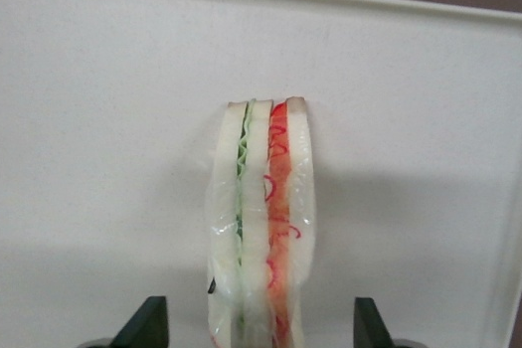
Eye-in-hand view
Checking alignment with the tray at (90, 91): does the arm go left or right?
Left.
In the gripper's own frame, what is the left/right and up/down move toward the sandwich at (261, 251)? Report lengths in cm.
Left by 0.1 cm, then up by 2.1 cm.
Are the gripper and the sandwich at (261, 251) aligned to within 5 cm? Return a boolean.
True
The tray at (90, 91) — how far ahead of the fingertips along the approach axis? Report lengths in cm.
7.7 cm.
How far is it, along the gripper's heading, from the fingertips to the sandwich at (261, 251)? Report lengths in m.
0.013 m.
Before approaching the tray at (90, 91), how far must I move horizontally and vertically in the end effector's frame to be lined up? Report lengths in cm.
Left by 10.5 cm, then up by 9.5 cm.
